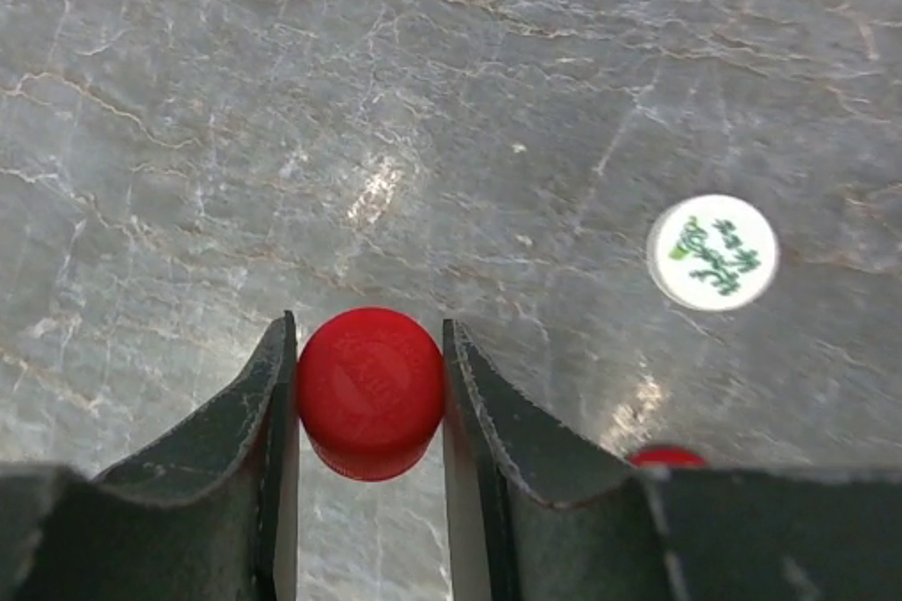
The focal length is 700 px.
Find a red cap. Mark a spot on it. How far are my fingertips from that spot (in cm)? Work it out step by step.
Where the fingertips would meet: pixel (379, 339), depth ≈ 14.9 cm
Red cap: pixel (369, 392), depth ≈ 13.1 cm
Ahead = object depth - fingertip depth = 13.1 - 14.9 = -1.8 cm
Right of the fingertips ≈ -0.2 cm
Down from the fingertips ≈ 0.8 cm
Total distance = √(ahead² + right² + down²) = √((-1.8)² + (-0.2)² + 0.8²) = 2.0 cm
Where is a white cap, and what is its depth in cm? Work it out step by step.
Position in the image: (713, 252)
Opposite edges: (713, 195), (713, 311)
Apparent span = 311 - 195 = 116 px
Physical span ≈ 2.9 cm
Depth = focal length × physical span / apparent span = 700 × 2.9 / 116 = 17.5 cm
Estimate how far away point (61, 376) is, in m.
0.227
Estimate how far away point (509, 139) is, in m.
0.197
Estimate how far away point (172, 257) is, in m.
0.219
